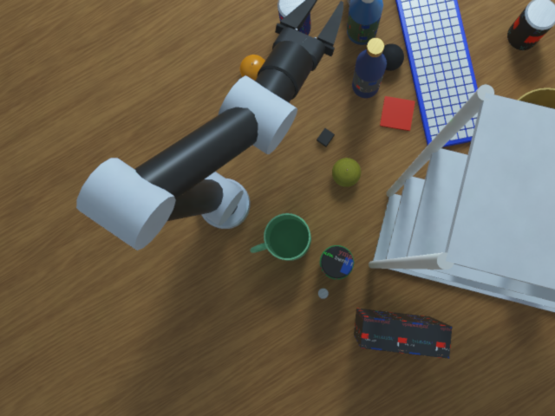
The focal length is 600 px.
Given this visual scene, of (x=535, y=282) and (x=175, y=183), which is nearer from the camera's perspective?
(x=535, y=282)

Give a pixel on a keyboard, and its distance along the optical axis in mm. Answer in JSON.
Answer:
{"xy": [438, 63], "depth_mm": 1279}

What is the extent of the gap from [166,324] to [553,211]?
36.71 inches

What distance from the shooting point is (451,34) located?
1.281 meters

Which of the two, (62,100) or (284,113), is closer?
(284,113)

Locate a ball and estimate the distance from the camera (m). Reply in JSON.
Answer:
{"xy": [393, 56], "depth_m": 1.246}

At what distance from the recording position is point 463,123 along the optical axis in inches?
24.34

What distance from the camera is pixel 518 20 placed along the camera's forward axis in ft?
3.983

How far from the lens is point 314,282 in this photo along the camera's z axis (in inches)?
49.83

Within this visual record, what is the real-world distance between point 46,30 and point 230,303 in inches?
29.23

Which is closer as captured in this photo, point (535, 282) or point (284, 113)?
point (535, 282)

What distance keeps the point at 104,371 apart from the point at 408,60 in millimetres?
937

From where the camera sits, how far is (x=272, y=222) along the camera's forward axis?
1201 mm

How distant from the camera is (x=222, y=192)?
108.6 cm

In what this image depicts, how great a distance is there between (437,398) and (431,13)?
823 mm

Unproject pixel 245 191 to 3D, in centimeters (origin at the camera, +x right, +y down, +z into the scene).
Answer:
(-6.7, -3.4, 126.3)

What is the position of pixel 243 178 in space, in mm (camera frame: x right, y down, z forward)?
(-74, -65, 1299)

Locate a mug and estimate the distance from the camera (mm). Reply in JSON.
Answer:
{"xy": [285, 237], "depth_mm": 1275}

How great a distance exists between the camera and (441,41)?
1281 millimetres

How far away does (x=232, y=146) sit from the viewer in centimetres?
81.6

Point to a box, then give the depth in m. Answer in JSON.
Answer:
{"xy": [402, 333], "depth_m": 1.036}
